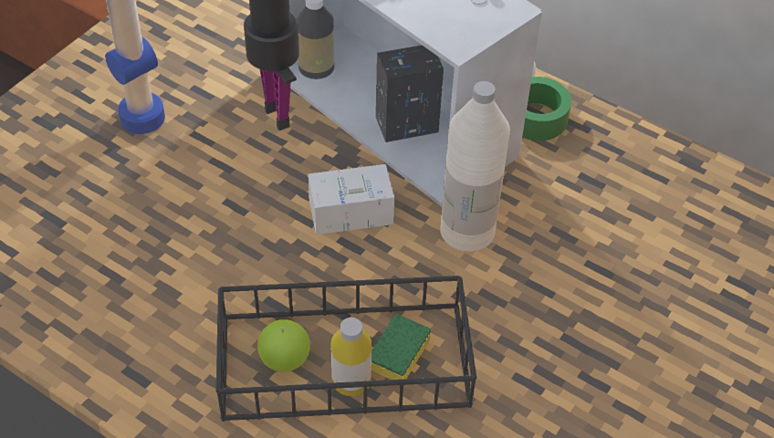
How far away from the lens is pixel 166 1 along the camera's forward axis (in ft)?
7.267

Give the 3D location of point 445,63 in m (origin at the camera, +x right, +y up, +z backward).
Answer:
(0.101, 0.266, -1.986)

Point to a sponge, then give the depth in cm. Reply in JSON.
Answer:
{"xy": [399, 348], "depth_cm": 168.2}

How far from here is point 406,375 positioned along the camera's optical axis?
1.673 metres

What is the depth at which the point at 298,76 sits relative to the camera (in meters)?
2.076

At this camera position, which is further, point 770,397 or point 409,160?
point 409,160

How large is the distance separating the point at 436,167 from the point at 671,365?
507mm

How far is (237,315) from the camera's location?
5.697ft

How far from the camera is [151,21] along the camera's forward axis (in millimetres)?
2176

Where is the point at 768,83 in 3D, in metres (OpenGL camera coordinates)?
(0.701, 0.249, -2.134)

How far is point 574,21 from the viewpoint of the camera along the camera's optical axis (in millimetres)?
2312

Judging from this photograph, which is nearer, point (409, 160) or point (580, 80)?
point (409, 160)

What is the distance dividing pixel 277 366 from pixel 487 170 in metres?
0.415

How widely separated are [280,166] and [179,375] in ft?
1.413

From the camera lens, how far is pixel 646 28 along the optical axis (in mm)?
2218

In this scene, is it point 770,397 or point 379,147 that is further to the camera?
point 379,147

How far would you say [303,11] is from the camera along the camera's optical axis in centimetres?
199.2

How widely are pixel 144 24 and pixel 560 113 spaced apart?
79.5cm
